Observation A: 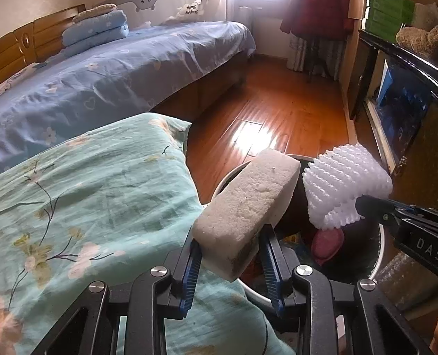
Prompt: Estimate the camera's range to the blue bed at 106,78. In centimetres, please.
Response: 51.3

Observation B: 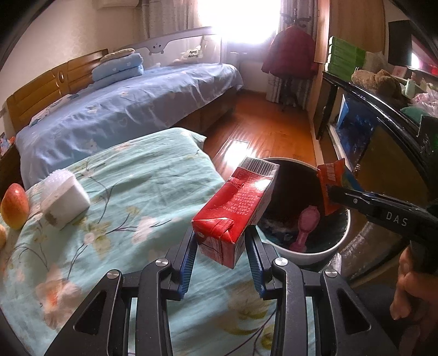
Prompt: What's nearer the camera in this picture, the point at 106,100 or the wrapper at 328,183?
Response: wrapper at 328,183

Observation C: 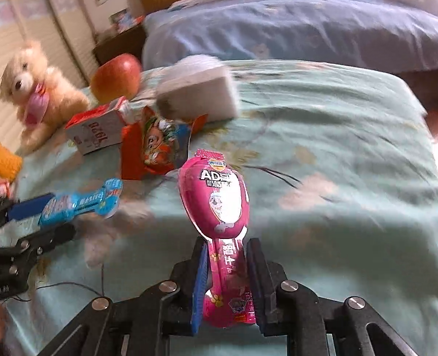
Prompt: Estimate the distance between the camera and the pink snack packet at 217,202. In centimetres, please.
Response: 12.0

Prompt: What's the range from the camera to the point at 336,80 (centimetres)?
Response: 22.7

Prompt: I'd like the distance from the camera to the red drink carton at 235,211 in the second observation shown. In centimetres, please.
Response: 10.5

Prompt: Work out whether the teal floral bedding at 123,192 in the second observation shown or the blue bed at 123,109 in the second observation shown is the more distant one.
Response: blue bed

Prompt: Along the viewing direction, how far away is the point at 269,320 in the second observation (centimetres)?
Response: 11.0

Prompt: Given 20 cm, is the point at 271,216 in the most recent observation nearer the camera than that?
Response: yes

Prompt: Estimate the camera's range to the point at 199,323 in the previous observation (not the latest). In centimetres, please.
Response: 11.1

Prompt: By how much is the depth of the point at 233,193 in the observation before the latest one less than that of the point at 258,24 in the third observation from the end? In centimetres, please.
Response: 177.1

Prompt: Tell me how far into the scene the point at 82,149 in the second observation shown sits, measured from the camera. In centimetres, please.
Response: 35.6

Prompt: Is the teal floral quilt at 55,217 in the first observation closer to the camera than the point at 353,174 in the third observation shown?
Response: no

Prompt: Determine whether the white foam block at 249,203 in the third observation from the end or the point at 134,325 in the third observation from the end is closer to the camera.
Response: point at 134,325 in the third observation from the end

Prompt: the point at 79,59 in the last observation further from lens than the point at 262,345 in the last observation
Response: yes

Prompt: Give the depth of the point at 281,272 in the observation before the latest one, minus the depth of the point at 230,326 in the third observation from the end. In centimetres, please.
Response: -5.2

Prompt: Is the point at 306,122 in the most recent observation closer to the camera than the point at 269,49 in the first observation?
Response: yes

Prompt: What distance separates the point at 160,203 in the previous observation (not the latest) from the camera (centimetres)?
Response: 20.7

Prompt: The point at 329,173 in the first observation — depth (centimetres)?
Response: 15.9

